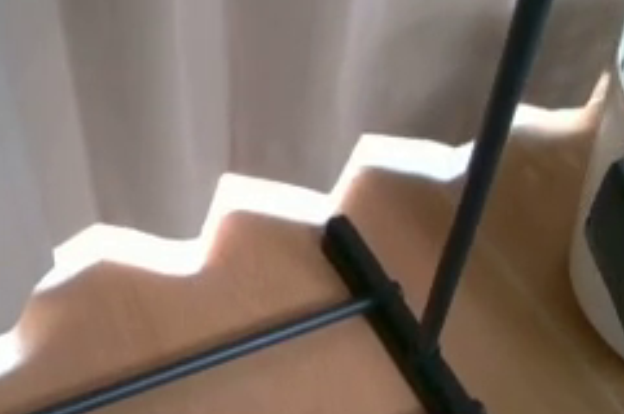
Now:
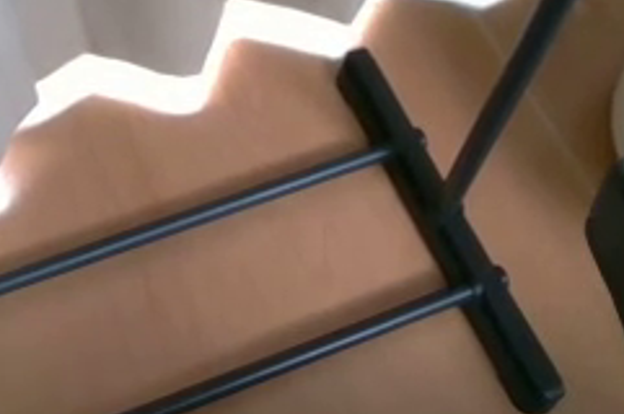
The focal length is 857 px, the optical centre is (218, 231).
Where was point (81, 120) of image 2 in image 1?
[92, 282]
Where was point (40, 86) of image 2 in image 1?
[57, 252]
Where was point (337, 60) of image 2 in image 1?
[320, 226]
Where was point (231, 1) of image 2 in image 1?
[224, 177]
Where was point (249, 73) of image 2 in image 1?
[243, 240]
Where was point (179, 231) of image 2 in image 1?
[182, 377]
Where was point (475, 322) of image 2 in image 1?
out of view
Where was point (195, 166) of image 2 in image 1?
[195, 320]
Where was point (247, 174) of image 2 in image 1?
[242, 326]
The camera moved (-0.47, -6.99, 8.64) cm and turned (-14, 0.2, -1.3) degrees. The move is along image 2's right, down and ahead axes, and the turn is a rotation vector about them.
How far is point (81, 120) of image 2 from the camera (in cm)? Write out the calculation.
In image 1: (92, 282)
Lens distortion: small
With the camera's turn undone = (92, 282) rotated by (14, -0.2, 1.3) degrees = (88, 68)
Disparity in y = 68 - 120 = -52 px
Pixels from centre = 68 - 231 = -163 px
Depth = (focal length * move down - pixels from centre * move ahead) / disparity = (857 * (-6.99) - (-163) * 8.64) / (-52) = (-5990.43 - (-1408.32)) / (-52) = -4582.11 / (-52) = 88.1 cm
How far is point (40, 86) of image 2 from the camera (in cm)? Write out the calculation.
In image 1: (57, 252)
Lens distortion: small
With the camera's turn undone = (57, 252) rotated by (14, -0.2, 1.3) degrees = (52, 36)
Disparity in y = 36 - 86 = -50 px
Pixels from centre = 36 - 231 = -195 px
Depth = (focal length * move down - pixels from centre * move ahead) / disparity = (857 * (-6.99) - (-195) * 8.64) / (-50) = (-5990.43 - (-1684.8)) / (-50) = -4305.63 / (-50) = 86.1 cm
